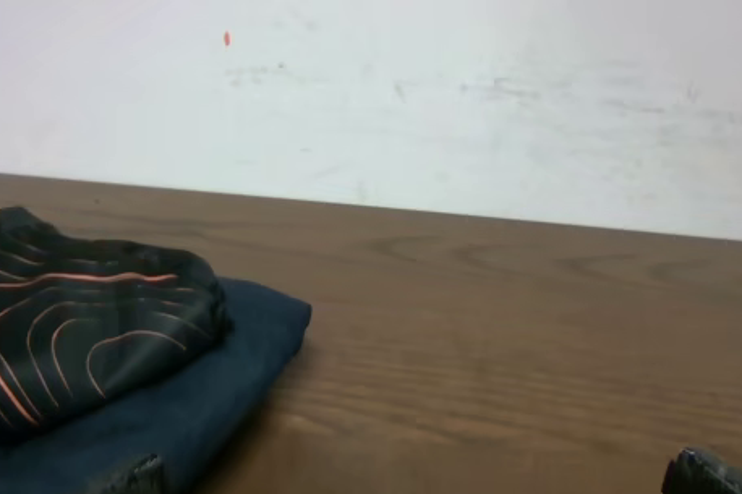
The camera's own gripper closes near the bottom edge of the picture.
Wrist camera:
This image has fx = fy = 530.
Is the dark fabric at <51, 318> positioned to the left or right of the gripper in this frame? left
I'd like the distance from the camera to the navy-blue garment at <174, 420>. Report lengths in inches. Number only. 9.0
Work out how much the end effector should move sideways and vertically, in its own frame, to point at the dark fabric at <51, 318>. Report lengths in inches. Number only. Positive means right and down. -6.3, 1.4
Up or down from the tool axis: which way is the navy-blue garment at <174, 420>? down
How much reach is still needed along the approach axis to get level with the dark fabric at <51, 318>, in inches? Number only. 5.0
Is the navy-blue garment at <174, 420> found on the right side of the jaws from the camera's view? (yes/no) No
